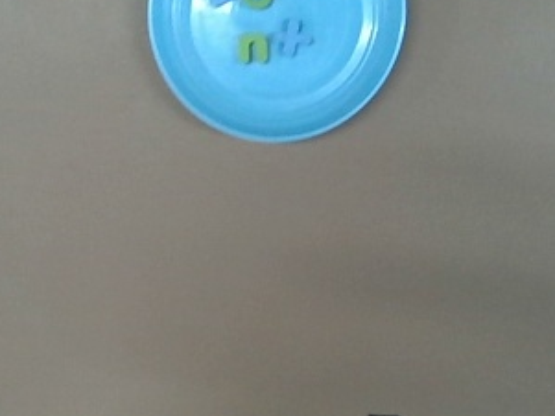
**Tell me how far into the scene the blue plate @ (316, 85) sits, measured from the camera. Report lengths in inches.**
22.9in

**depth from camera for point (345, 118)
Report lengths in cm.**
57.1cm

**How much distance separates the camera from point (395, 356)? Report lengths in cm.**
64.4cm

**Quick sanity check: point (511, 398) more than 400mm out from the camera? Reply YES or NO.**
YES

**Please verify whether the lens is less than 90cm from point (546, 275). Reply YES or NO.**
YES

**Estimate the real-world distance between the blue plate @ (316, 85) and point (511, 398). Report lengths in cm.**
32.5cm

